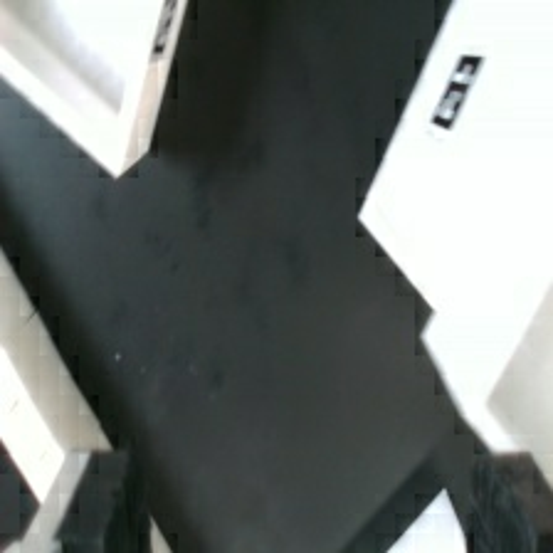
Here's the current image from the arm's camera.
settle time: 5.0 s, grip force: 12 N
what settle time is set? 5.0 s
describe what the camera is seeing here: A close, slightly blurry view of a dark, smudged flat surface with white box-like parts around its edges and dark gripper parts at the bottom corners.
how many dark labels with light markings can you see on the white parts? There are two dark labels visible.
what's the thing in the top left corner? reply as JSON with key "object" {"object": "white box-like part with raised edges and a dark label on its side"}
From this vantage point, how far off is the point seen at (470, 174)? around 13.6 centimeters
